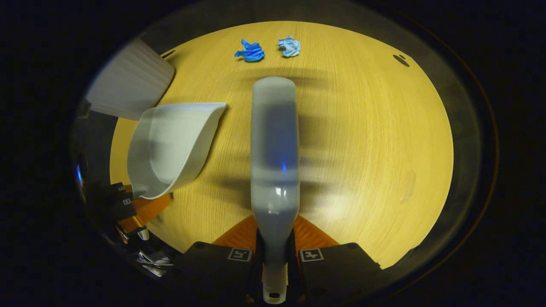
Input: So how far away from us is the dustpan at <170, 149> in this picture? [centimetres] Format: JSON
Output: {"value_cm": 18.5}
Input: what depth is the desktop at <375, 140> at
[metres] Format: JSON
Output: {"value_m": 0.147}
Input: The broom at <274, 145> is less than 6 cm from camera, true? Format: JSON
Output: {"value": false}
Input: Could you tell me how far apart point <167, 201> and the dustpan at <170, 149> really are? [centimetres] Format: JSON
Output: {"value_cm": 10.1}
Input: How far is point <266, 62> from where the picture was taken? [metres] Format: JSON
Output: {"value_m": 0.179}
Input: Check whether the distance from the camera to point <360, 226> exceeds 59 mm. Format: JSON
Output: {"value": true}
